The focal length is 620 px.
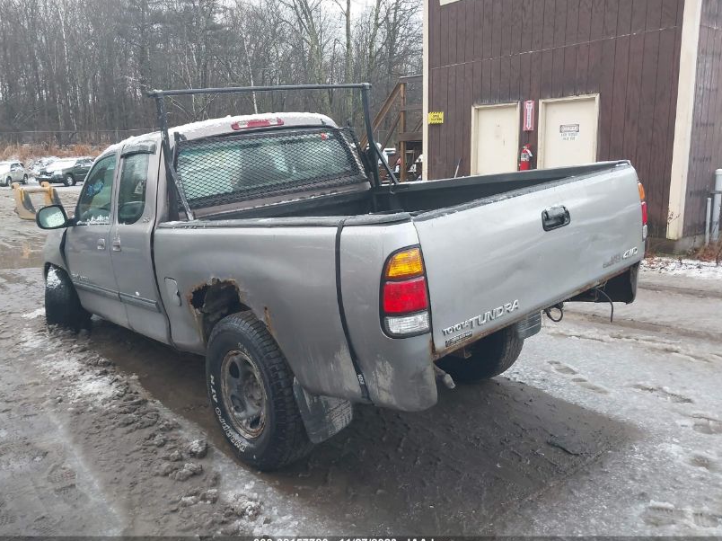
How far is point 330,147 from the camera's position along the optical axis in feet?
16.4

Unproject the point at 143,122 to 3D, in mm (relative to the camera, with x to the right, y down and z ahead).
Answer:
(-21307, -14453, 60227)

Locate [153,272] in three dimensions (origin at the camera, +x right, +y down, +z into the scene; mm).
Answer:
(-1395, 15, 4138)

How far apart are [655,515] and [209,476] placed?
229 centimetres

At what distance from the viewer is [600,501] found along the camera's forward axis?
308 cm

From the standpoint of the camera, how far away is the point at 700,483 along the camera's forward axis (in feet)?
10.5

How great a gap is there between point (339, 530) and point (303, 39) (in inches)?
1203

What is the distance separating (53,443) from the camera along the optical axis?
3875mm

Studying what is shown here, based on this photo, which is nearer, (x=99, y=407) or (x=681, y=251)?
(x=99, y=407)

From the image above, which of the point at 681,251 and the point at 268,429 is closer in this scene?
the point at 268,429

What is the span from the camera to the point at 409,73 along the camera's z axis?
1457 inches

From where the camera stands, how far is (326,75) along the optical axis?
37799 mm

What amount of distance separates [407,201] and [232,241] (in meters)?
2.10

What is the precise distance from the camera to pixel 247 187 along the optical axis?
4.52 metres

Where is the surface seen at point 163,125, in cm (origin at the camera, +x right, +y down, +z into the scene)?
(-127, -94, 398)

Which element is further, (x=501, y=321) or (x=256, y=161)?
(x=256, y=161)

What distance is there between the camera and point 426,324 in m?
2.61

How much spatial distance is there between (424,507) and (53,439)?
242 centimetres

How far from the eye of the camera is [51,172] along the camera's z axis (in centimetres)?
3415

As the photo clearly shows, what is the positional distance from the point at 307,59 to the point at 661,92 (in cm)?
2824

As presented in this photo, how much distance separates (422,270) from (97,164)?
147 inches

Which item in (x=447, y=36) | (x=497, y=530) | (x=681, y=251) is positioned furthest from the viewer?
(x=447, y=36)

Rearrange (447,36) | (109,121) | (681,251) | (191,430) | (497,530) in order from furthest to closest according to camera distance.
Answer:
1. (109,121)
2. (447,36)
3. (681,251)
4. (191,430)
5. (497,530)
